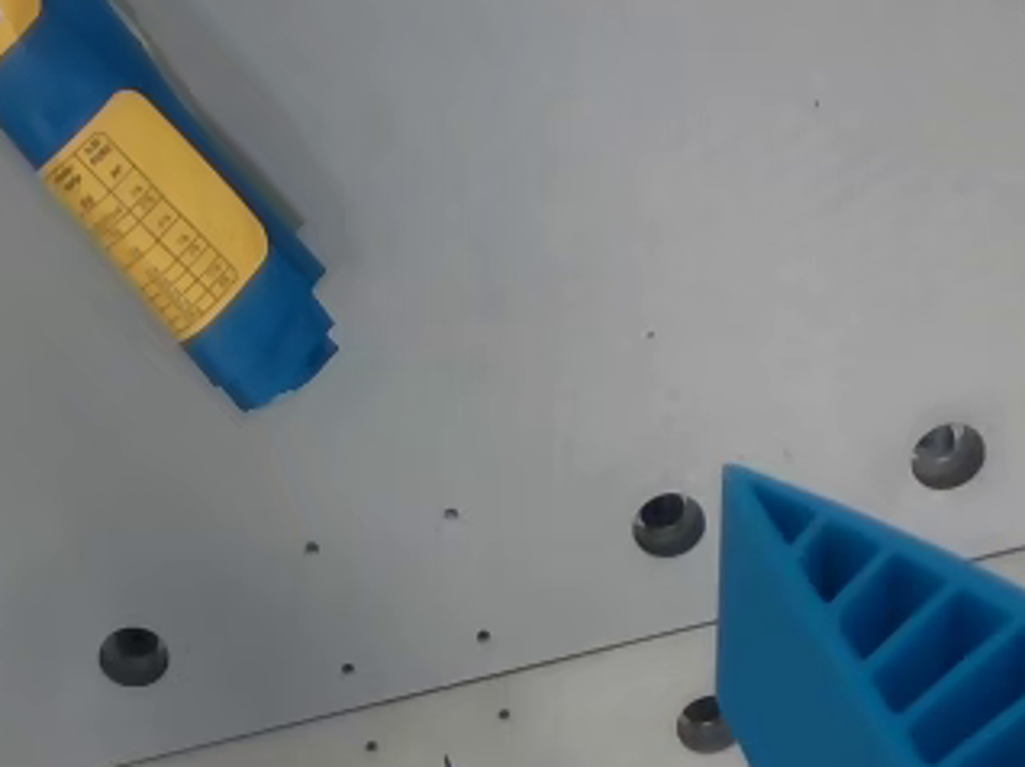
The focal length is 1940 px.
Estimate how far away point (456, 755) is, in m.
0.52
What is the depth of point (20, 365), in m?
0.47
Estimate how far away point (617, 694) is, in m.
0.51
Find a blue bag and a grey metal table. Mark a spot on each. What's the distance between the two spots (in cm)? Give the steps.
Blue bag: at (62, 104), depth ≈ 40.6 cm
Grey metal table: at (668, 127), depth ≈ 44.6 cm
Gap in the image plane ≈ 13.3 cm
Depth gap = 44.6 − 40.6 = 4.0 cm
Distance = √(gap in the image plane² + depth gap²) = √(13.3² + 4.0²) = 13.9 cm
